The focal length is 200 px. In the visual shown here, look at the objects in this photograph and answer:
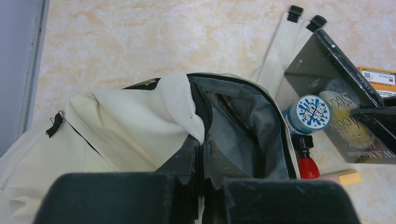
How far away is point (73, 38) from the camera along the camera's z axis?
0.441m

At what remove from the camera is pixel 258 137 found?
0.343 metres

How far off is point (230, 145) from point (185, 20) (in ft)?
1.002

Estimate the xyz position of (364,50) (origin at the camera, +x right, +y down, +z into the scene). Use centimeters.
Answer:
(38.2, -14.3, 46.7)

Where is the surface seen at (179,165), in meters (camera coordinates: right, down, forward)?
(-0.009, 0.023, 0.085)

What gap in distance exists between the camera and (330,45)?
0.305 m

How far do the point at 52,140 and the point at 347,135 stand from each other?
506mm

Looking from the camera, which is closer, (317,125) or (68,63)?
(317,125)

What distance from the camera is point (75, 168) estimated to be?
12.79 inches

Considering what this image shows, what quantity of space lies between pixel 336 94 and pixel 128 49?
40.9 cm

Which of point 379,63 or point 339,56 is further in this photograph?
point 379,63

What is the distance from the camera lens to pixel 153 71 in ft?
1.396

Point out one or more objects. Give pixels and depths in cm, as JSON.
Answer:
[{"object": "book", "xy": [336, 92], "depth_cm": 32.7}]

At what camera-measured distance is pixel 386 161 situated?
30.2cm

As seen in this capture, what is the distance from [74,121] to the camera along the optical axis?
1.070 feet

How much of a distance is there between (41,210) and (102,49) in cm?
47.2

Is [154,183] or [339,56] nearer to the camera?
[154,183]

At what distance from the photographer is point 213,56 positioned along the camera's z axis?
0.443 m
